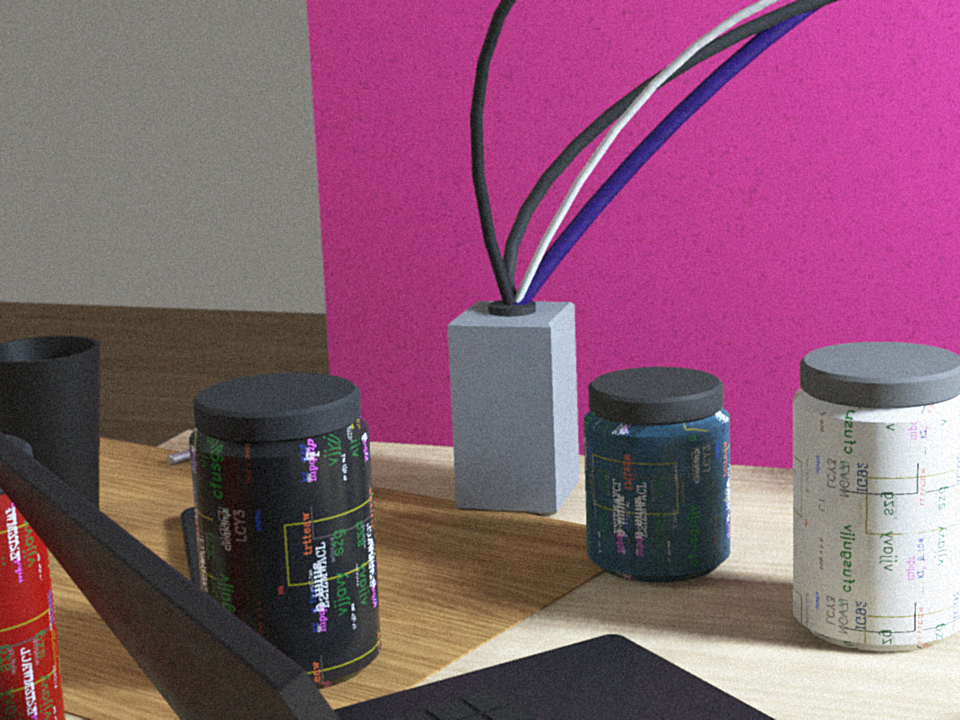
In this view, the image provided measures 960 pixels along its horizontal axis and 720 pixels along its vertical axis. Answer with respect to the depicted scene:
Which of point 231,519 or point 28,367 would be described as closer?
point 231,519

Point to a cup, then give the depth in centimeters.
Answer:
(55, 405), 105.8 centimeters

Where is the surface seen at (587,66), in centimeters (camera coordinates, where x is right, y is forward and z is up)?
(8.7, 142.4, 23.8)

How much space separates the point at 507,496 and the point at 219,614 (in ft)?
2.091

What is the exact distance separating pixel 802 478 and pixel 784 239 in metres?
0.564

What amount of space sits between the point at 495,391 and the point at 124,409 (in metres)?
3.962

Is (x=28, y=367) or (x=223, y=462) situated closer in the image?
(x=223, y=462)

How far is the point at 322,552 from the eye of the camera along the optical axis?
82.2 centimetres

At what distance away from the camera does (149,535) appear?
1.074 meters

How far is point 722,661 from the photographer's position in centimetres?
85.8

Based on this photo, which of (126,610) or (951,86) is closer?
(126,610)

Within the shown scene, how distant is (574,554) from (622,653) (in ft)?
0.562

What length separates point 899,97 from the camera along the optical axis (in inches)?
52.97

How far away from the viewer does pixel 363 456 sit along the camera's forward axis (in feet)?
2.744

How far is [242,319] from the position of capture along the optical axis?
6021mm

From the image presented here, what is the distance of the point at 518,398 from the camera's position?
1068 millimetres

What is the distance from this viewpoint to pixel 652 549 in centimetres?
95.1

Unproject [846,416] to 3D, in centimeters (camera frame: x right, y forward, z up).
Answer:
(17.4, 83.6, -2.7)
